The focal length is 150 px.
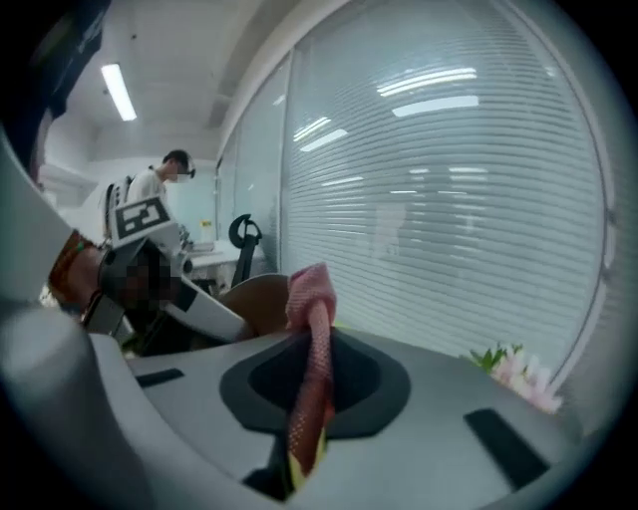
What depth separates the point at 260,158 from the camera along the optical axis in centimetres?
88.8

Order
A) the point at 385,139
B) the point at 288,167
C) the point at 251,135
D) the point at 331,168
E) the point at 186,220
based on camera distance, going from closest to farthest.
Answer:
the point at 385,139 → the point at 331,168 → the point at 288,167 → the point at 251,135 → the point at 186,220

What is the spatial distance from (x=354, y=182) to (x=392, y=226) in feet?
0.579

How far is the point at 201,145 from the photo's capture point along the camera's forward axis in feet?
7.682

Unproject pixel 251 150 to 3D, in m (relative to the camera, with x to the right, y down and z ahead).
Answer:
(-0.549, -0.829, 1.017)

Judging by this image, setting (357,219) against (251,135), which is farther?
(251,135)

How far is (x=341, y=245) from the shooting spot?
48.9 cm

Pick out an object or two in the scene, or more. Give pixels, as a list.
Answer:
- cloth (311,369)
- bowl (253,296)

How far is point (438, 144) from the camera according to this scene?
0.792 feet

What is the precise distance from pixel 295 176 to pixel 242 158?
3.399 feet

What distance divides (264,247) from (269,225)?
16.0 cm

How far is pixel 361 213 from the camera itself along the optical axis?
16.56 inches

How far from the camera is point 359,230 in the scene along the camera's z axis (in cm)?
43.3

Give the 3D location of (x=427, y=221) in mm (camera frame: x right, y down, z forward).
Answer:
(244, -72, 295)

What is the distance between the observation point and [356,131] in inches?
15.06

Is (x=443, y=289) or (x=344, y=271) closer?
(x=443, y=289)

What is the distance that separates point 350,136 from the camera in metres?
0.400

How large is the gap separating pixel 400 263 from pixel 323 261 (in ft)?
0.920
